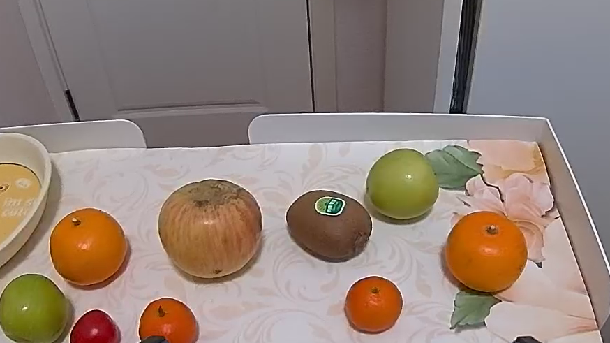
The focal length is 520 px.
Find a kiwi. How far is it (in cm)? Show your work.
Pixel: (329, 225)
Endpoints: (289, 207), (367, 243)
Span in pixels = sqrt((367 - 289)^2 + (243 - 207)^2) = 86 px
True span ≈ 6.5 cm
Depth = focal length * true span / span in pixels = 520 * 6.5 / 86 = 39.3 cm
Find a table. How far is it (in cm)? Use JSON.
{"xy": [575, 208], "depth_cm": 38.5}
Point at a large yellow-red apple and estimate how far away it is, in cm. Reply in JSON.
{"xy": [210, 227], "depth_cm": 33.9}
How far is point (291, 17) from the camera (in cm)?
127.7
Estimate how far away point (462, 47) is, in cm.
49.5
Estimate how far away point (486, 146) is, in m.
0.47
